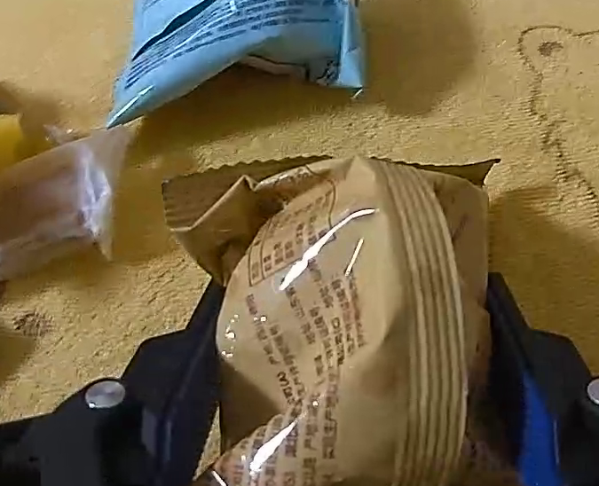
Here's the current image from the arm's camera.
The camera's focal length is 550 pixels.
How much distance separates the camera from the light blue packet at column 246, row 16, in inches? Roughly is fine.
6 in.
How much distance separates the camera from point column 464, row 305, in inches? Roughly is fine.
3 in.
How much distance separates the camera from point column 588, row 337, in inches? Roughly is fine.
5 in.
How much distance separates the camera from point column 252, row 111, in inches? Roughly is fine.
7 in.
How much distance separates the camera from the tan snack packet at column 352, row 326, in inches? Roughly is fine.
3 in.
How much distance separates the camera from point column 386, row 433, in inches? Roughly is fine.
3 in.
